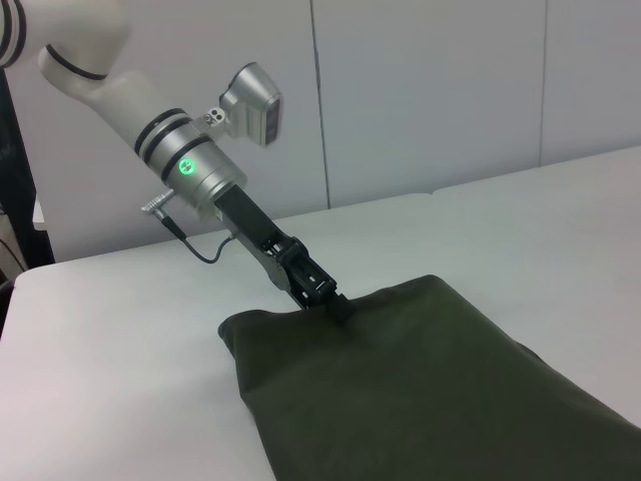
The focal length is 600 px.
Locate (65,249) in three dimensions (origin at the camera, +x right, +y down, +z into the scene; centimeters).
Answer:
(-35.7, 0.8, 83.8)

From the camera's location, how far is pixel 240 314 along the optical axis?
58.5cm

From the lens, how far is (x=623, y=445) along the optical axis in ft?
1.277

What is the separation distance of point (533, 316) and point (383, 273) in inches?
7.01

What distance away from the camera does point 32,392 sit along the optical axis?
523 mm

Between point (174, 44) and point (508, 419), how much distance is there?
0.608 meters

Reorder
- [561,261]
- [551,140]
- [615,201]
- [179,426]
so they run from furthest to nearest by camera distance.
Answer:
[551,140]
[615,201]
[561,261]
[179,426]

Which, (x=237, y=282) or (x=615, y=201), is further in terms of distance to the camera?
(x=615, y=201)

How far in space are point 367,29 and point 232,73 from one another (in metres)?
0.200

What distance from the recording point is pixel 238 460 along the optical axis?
0.414m

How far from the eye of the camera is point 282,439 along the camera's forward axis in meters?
0.428

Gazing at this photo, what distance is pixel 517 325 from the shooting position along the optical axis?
1.784 ft

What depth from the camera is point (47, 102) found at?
0.765 metres

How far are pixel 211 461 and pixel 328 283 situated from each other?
17.5 centimetres

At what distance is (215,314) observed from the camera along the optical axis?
626 mm

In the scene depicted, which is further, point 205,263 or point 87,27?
point 205,263

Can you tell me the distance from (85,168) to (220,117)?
0.343 meters

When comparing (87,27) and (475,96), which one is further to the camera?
(475,96)

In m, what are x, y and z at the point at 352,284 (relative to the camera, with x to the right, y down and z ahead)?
(0.028, 0.045, 0.660)

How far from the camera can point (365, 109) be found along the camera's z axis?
89.6 centimetres

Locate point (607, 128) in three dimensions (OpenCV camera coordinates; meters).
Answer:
(0.486, -0.198, 1.059)

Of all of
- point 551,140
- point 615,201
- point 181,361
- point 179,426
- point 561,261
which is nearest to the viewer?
point 179,426

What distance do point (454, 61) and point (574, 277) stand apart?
43.4cm
